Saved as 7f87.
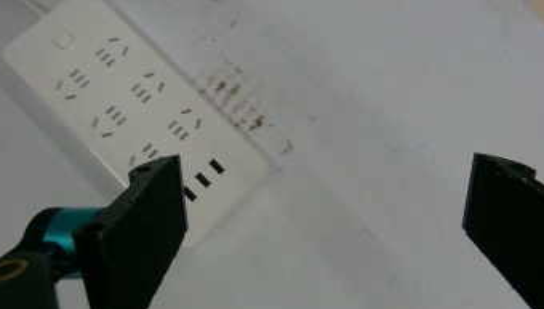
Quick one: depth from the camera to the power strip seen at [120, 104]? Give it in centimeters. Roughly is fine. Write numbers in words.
twenty-seven centimetres
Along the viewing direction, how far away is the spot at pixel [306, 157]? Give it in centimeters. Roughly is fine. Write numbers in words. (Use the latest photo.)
twenty-nine centimetres
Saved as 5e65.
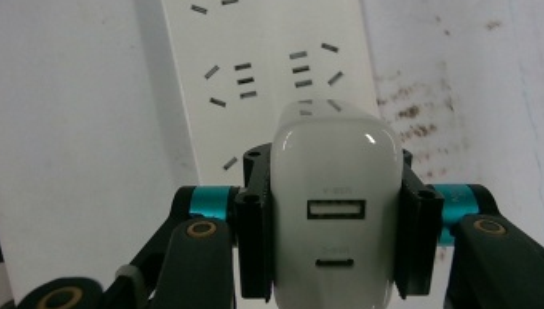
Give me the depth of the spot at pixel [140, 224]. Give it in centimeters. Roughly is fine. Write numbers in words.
twenty centimetres
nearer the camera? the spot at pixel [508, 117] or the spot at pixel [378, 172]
the spot at pixel [378, 172]
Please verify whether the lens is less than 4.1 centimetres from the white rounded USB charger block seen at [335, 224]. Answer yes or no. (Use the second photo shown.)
no
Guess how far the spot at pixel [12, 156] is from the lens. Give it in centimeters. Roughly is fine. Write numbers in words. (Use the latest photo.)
twenty centimetres
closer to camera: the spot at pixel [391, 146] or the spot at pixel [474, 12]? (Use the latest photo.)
the spot at pixel [391, 146]
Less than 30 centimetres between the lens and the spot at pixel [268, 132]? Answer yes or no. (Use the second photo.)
yes
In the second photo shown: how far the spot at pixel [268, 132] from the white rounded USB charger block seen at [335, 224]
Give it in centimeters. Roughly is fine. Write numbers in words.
eight centimetres
